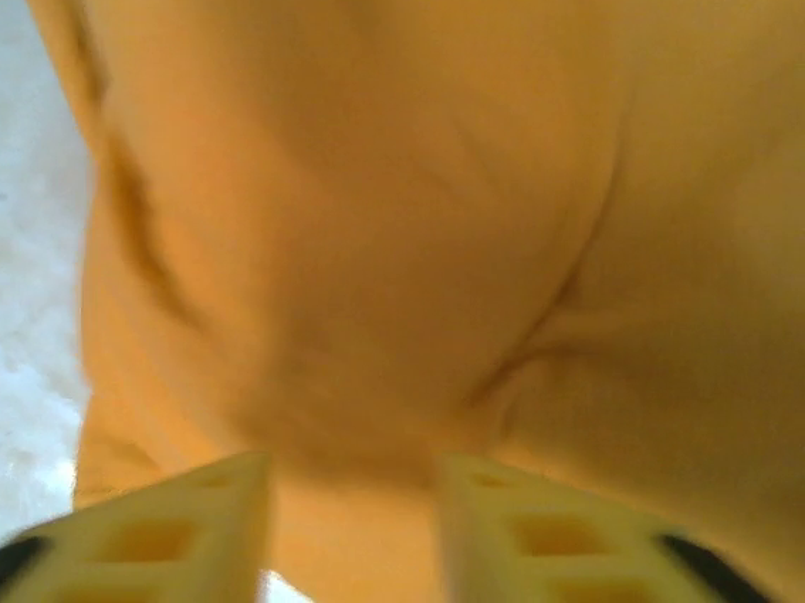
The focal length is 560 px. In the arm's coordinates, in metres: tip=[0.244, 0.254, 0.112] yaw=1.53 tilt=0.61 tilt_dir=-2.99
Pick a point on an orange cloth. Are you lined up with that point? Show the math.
Orange cloth: pixel (453, 185)
Where the gripper would land, going straight down: (381, 430)
Gap right in the picture ≈ 0.021 m
Gap up in the picture ≈ 0.068 m
Picture right, in the arm's axes = (cos(yaw), sin(yaw)) = (cos(1.53), sin(1.53)) = (0.041, 0.999)
Picture up, in the arm's axes = (-sin(yaw), cos(yaw)) = (-0.999, 0.041)
Move = gap right × picture right + gap up × picture up = 0.021 × (0.041, 0.999) + 0.068 × (-0.999, 0.041) = (-0.067, 0.024) m
New position = tip + move = (0.244, 0.254) + (-0.067, 0.024) = (0.177, 0.278) m
Length of the move = √((-0.067)² + 0.024²) = 0.071 m
Lined up (within 0.02 m)? 0.071 ≥ 0.02, so no
